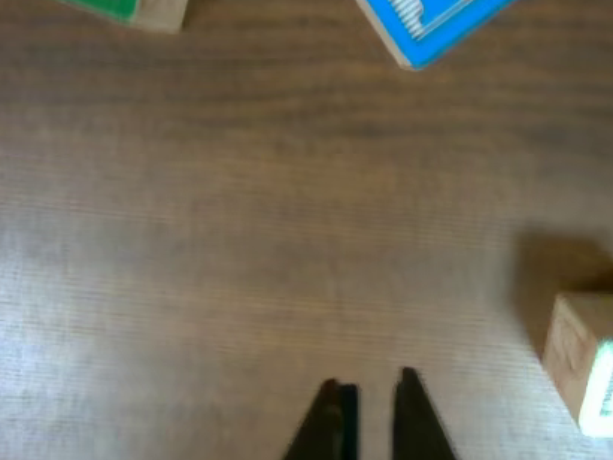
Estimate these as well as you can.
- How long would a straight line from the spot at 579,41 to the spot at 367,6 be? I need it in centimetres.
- It comes to 6.7 centimetres.
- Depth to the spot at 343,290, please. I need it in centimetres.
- 16.0 centimetres, roughly.
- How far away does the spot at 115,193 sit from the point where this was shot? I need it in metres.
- That's 0.158 metres.
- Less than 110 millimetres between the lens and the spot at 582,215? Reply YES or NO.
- NO.
